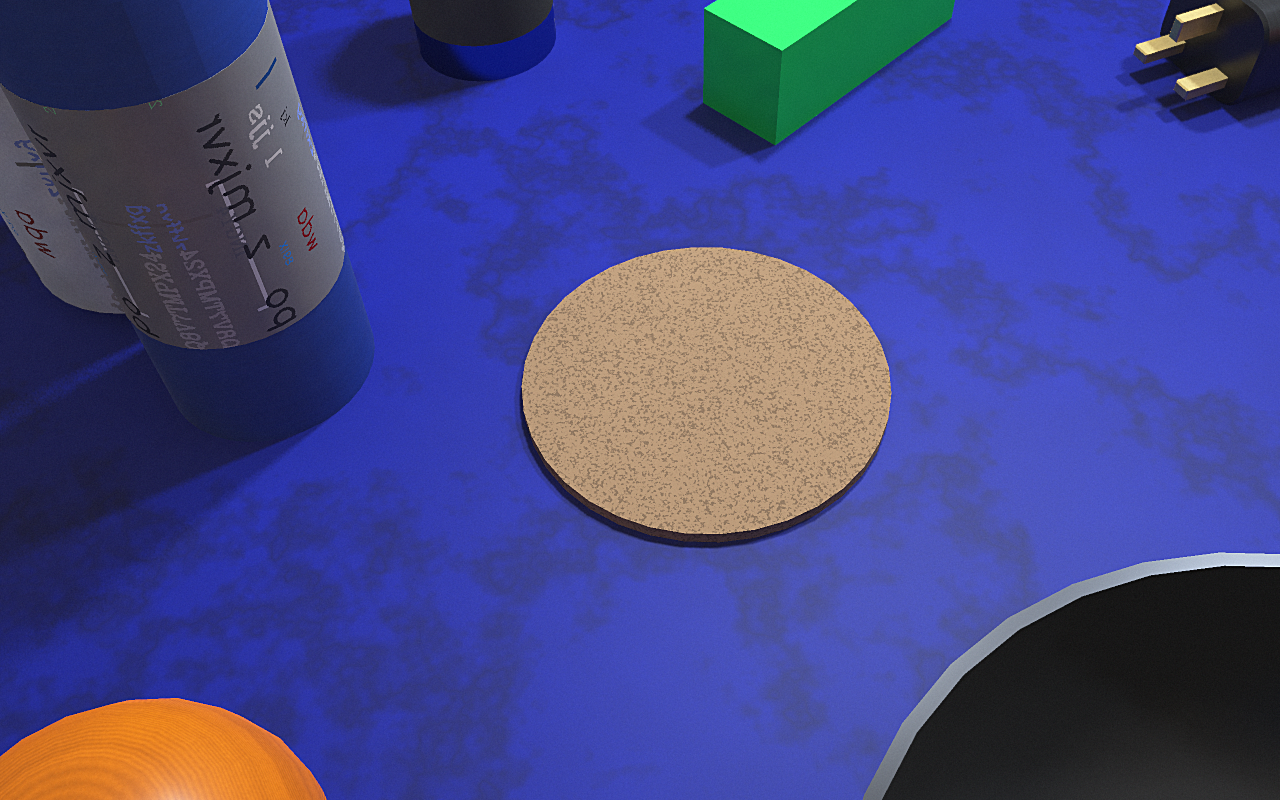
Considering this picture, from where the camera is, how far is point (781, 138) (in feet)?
1.33

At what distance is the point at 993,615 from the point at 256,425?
0.661ft

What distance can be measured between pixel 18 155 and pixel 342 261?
0.285ft

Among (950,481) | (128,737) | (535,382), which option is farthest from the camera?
(535,382)

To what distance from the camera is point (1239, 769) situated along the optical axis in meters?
0.25

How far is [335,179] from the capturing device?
0.40 meters

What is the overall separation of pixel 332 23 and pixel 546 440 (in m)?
0.22

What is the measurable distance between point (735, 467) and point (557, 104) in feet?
0.56

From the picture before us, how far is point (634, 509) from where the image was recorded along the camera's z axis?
0.31m

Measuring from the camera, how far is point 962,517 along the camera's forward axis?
0.31 meters

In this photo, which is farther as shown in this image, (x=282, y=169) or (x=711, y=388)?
(x=711, y=388)

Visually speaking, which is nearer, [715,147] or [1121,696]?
[1121,696]

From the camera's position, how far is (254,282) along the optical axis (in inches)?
11.45

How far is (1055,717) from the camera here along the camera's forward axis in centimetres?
24.6

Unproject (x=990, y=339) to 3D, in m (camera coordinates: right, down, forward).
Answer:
(0.103, -0.018, 0.349)

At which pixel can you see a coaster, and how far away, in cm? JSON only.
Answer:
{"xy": [706, 394], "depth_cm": 33.5}

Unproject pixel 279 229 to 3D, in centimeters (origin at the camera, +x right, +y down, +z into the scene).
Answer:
(-8.7, -4.1, 28.7)

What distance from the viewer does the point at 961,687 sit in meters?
0.23
